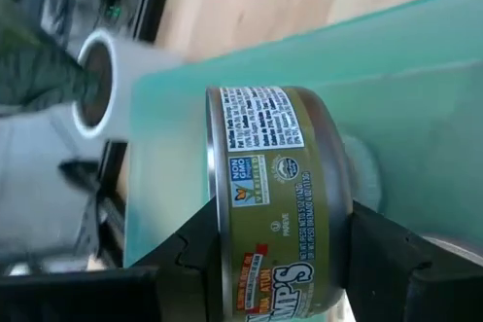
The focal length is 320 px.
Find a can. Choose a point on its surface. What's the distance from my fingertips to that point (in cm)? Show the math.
Where the fingertips would meet: pixel (283, 205), depth ~ 11.0 cm
Can: pixel (278, 170), depth ~ 8.4 cm
Forward = object depth - fingertip depth = 8.4 - 11.0 = -2.6 cm
Right of the fingertips ~ -0.4 cm
Down from the fingertips ~ -1.4 cm
Total distance = sqrt(forward**2 + right**2 + down**2) = sqrt((-2.6)**2 + (-0.4)**2 + (-1.4)**2) = 3.0 cm
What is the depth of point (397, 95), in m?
0.18
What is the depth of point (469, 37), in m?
0.16
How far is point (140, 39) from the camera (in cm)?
34.5
